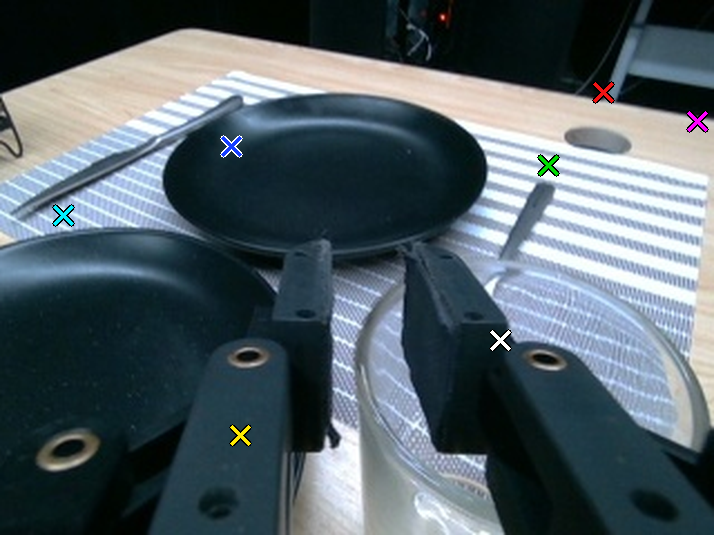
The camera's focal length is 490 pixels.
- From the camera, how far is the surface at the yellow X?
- 2.2 inches
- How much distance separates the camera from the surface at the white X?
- 2.9 inches
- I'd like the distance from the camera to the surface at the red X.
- 69.5 inches
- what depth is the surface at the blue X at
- 14.2 inches
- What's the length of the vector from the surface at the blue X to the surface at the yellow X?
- 13.2 inches
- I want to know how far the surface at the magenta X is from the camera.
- 16.8 inches
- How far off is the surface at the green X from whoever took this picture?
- 14.4 inches
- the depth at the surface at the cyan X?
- 12.5 inches
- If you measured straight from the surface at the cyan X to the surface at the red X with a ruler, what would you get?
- 74.6 inches
